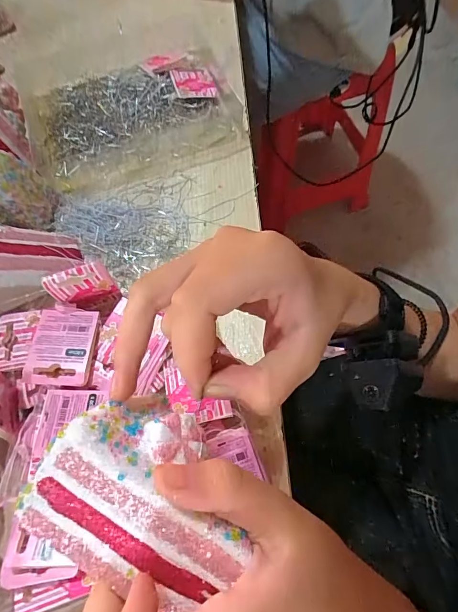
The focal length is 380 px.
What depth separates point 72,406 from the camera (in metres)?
0.263

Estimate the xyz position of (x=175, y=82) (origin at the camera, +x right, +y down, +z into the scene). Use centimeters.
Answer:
(-5.9, -24.6, 41.8)

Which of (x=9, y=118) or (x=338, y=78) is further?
(x=338, y=78)

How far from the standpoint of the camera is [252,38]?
59.4 centimetres

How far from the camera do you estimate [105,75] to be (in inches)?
17.07

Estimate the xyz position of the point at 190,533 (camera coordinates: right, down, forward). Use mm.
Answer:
(-14, 84, 141)

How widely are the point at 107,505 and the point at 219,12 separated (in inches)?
21.91

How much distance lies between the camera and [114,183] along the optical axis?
386 millimetres

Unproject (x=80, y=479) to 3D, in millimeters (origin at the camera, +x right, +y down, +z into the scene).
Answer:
(-56, 65, 143)

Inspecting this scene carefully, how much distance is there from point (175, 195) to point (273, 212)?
74.7cm

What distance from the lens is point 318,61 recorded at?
2.192ft

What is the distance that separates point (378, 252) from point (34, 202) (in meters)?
1.045

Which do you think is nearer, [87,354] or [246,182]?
[87,354]

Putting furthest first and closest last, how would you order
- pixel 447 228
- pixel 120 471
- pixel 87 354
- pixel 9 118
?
pixel 447 228 > pixel 9 118 > pixel 87 354 > pixel 120 471

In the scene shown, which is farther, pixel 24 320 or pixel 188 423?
pixel 24 320

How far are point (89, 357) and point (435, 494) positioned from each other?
1.021ft

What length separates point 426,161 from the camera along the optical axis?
115.3cm

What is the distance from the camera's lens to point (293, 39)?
0.617 m

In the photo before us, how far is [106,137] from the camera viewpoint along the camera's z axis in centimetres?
40.2

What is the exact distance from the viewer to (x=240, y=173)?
0.381 meters

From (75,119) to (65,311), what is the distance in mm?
242

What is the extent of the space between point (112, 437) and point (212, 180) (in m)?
0.294

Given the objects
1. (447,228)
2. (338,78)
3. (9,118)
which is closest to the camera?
(9,118)
